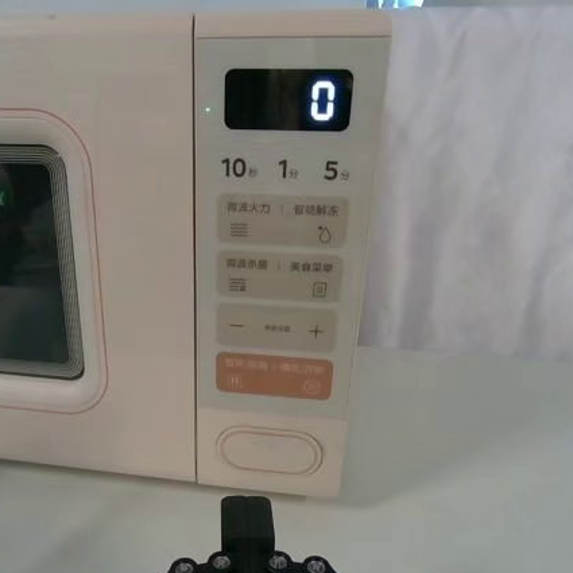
<question>Which is nearest the camera out of the orange key and the display?</question>
<answer>The display.</answer>
<question>What size is the orange key along its longest edge in meters? Roughly is fine.</question>
<answer>0.06m.</answer>
<question>wondering how long the button is
(Unit: meters) Roughly is fine.</question>
<answer>0.06m.</answer>
